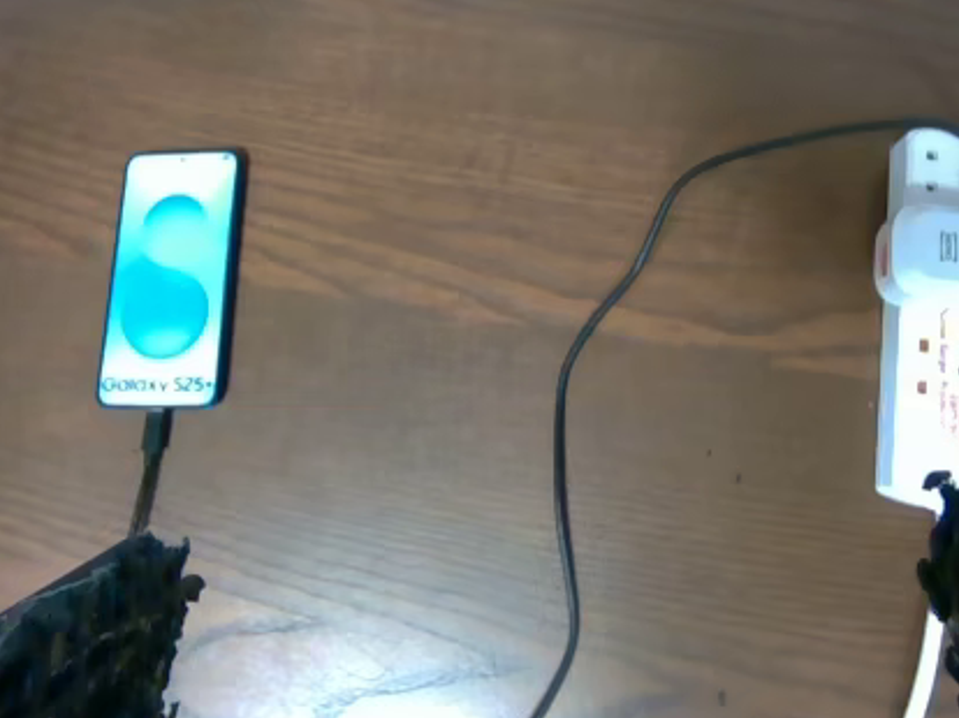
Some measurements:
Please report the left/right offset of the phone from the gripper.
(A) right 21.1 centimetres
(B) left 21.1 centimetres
(B)
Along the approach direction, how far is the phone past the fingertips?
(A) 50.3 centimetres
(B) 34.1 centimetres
(B)
